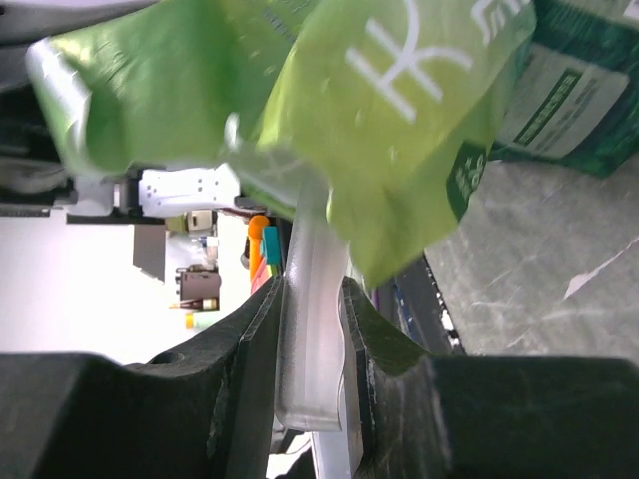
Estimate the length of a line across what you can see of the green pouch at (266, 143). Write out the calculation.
Physical span ≈ 15.0 cm
Opposite edges: (57, 143), (491, 143)
Span in pixels = 491 - 57 = 434 px
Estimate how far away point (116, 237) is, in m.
3.113
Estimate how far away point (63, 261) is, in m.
2.946
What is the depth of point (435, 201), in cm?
12.2
